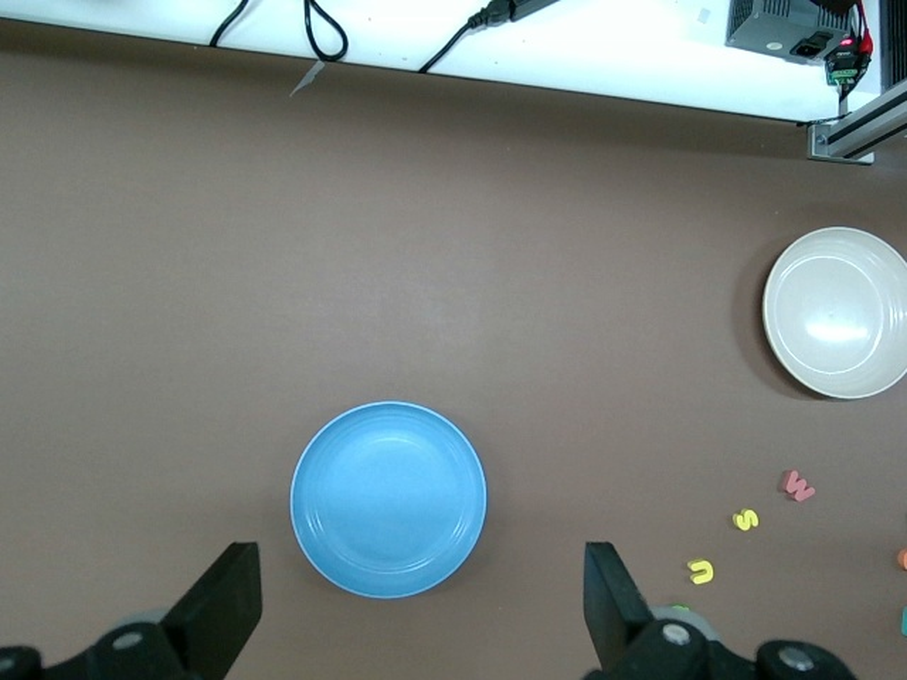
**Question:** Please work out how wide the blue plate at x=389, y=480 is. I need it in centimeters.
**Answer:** 19.7 cm wide.

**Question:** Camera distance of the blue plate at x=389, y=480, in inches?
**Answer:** Close to 22.6 in.

